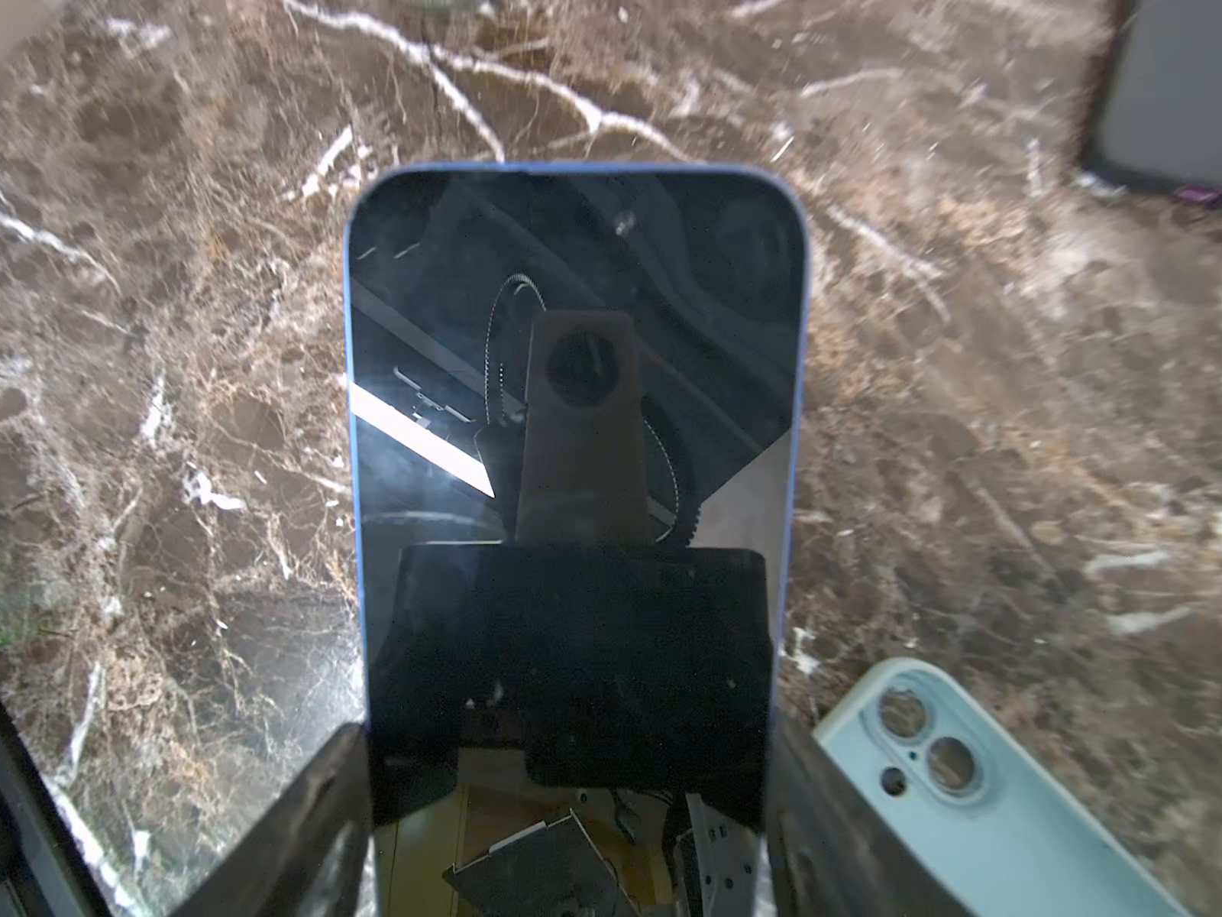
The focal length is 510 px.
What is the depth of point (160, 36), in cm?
28.5
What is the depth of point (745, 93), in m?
0.224
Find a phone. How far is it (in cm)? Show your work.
Location: (577, 307)
Edge pixels: (358, 540), (787, 540)
Size in the image = 787 − 358 = 429 px
Actual size ≈ 6.8 cm
Depth = focal length × actual size ÷ size in the image = 510 × 6.8 ÷ 429 = 8.1 cm
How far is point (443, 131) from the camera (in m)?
0.241
